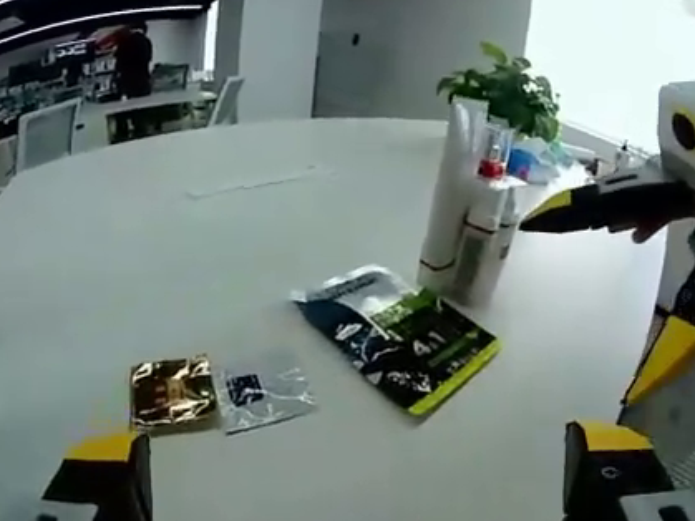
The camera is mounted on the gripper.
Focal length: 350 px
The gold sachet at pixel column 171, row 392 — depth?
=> About 8.3 inches.
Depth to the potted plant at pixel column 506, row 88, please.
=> Roughly 33.8 inches from the viewpoint.
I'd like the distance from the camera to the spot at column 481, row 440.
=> Roughly 8.0 inches from the viewpoint.
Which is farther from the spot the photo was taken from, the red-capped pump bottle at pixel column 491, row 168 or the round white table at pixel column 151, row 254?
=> The round white table is deeper.
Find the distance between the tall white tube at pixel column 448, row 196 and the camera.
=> Roughly 11.3 inches from the viewpoint.
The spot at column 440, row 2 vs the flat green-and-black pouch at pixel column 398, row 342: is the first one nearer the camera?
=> no
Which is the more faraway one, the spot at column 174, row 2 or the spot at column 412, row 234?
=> The spot at column 174, row 2 is further.
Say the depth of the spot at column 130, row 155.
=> Maybe 28.2 inches.
